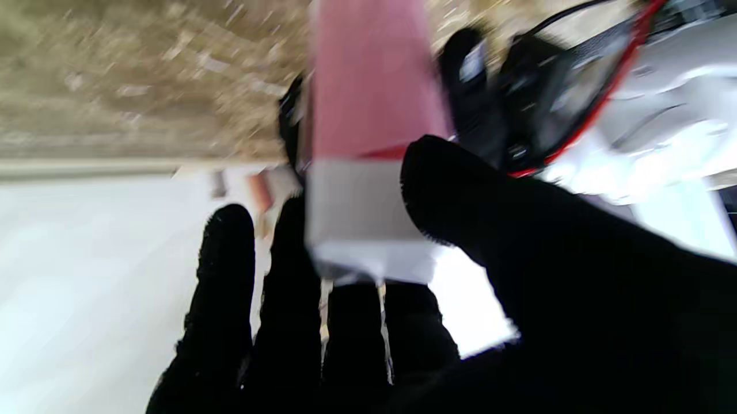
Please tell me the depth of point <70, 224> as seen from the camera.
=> 0.493 metres.
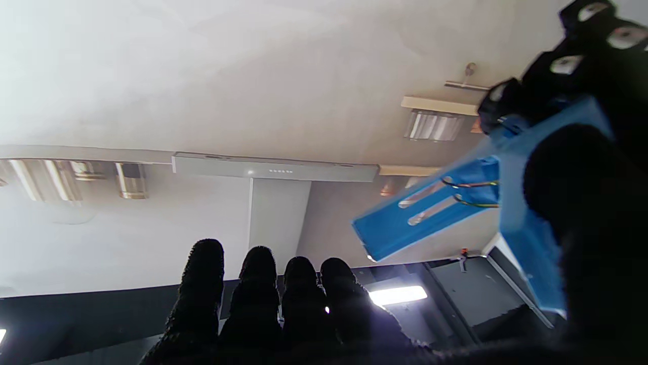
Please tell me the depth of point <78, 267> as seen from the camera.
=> 0.781 metres.
